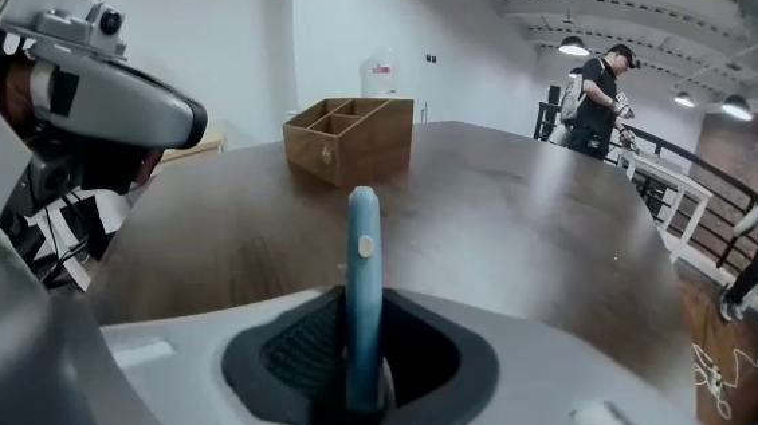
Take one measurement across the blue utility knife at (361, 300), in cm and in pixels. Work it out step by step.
True size: about 1.6 cm
Opposite edges: (346, 300), (383, 300)
Size in the image = 383 - 346 = 37 px
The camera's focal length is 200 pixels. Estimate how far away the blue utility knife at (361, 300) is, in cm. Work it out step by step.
Depth = focal length * true size / size in the image = 200 * 1.6 / 37 = 8.6 cm
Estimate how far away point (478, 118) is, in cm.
320.1
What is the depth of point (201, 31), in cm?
102.0
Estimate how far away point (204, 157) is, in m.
0.44
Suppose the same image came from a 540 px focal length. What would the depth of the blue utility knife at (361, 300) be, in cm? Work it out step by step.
Depth = focal length * true size / size in the image = 540 * 1.6 / 37 = 23.4 cm
